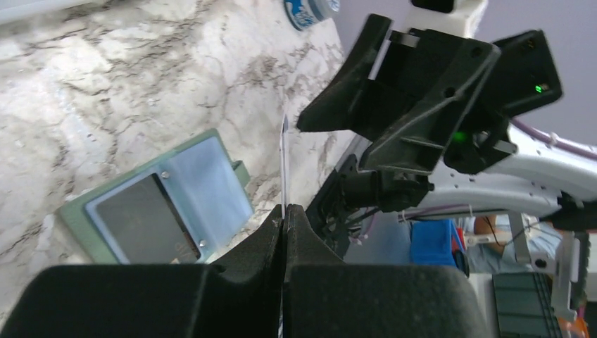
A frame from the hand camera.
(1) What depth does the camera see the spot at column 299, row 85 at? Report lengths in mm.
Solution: It's about 492 mm away.
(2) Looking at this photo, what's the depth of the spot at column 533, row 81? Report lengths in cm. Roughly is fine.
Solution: Close to 26 cm.
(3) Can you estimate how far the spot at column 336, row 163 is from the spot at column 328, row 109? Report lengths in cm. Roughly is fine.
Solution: Looks like 33 cm.
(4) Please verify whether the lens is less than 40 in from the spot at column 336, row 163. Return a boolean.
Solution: true
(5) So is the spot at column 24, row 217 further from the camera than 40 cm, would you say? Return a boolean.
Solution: false
